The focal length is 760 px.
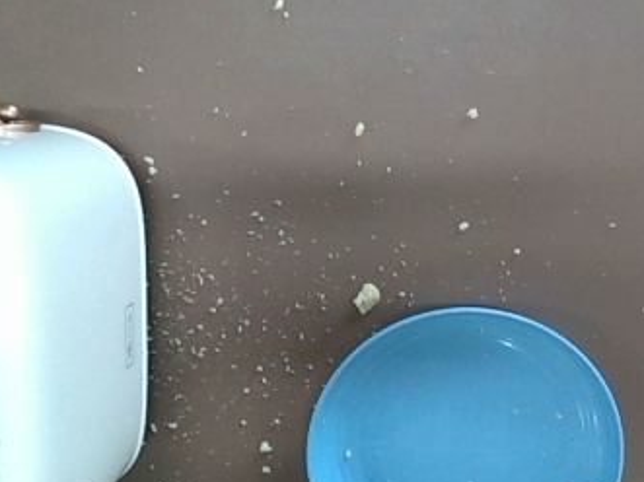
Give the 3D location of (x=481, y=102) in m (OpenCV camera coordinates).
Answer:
(0.096, -0.084, 0.444)

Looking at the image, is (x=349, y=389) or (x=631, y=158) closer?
(x=631, y=158)

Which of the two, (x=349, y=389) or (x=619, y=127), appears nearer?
(x=619, y=127)

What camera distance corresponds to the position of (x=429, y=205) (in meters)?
0.460

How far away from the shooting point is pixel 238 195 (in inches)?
18.50

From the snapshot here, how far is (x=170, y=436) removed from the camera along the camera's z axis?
509 millimetres

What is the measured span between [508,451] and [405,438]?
6.8 centimetres

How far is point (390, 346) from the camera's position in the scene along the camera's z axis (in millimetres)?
465

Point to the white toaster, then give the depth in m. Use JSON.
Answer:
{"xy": [20, 333], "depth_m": 0.332}

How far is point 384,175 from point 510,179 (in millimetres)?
77

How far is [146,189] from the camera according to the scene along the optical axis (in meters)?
0.474

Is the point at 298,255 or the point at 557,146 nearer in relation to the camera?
the point at 557,146

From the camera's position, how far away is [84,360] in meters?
0.387

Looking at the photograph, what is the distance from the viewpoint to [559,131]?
0.443m

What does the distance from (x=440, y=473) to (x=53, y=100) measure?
338mm

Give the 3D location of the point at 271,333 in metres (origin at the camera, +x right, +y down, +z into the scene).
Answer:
(-0.031, 0.059, 0.487)

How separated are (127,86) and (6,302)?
0.180 meters

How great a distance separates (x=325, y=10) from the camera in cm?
44.1
